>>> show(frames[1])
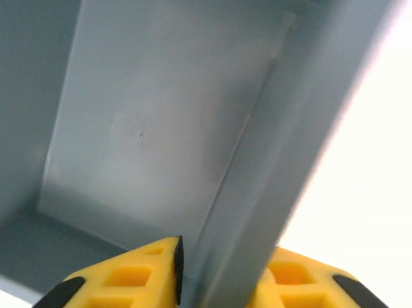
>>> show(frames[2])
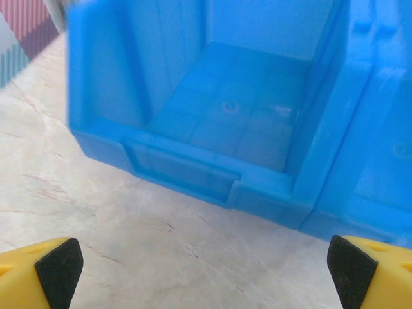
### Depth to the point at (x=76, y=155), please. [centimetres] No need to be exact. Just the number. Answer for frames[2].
21

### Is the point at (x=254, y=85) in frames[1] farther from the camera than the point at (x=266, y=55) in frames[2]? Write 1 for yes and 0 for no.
0

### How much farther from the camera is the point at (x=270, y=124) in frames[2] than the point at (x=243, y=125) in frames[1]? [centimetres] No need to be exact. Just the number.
6

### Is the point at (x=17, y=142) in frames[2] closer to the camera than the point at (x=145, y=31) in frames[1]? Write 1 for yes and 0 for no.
0

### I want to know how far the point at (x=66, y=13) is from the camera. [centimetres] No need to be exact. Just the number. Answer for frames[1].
16

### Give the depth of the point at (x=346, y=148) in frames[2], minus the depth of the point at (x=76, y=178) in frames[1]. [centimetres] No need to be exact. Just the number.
-8

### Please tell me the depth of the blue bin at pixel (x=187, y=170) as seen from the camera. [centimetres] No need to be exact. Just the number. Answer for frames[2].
15

